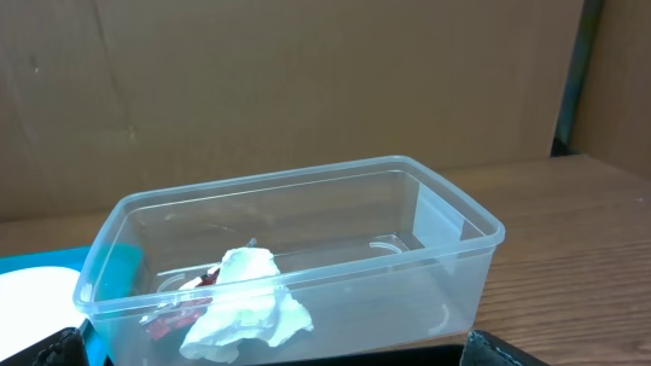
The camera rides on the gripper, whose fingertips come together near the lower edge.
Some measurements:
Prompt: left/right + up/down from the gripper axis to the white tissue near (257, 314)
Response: You'd move 1 centimetre left and 12 centimetres down.

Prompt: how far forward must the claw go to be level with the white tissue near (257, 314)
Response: 16 centimetres.

